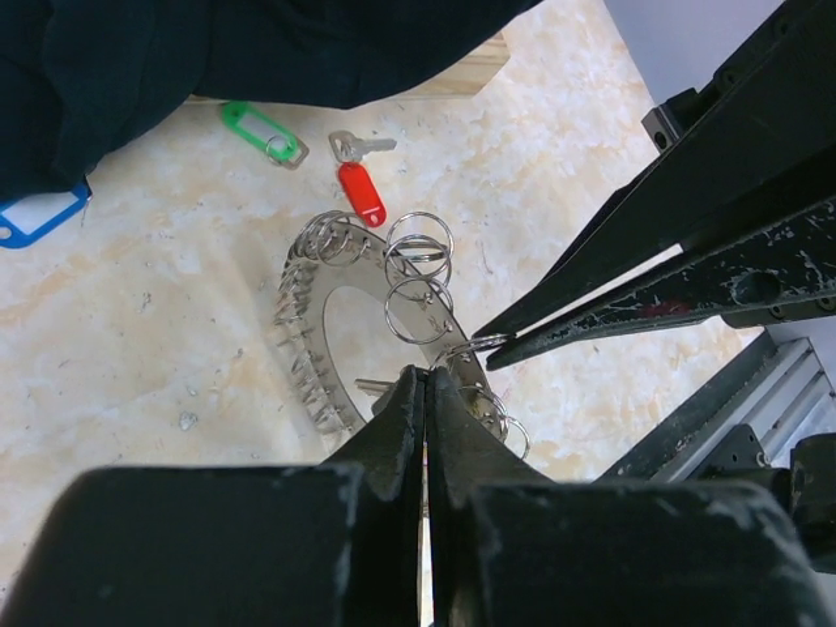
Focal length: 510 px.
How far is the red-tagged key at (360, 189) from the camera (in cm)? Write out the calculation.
True size ≈ 4.8 cm
Edges: (347, 163), (378, 227)
Size in the image = √((378 - 347)² + (227 - 163)²) = 71 px
Distance = focal length · true size / size in the image = 510 · 4.8 / 71 = 34.5 cm
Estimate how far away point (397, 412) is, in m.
0.11
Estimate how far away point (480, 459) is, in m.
0.08
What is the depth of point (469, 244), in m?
0.39
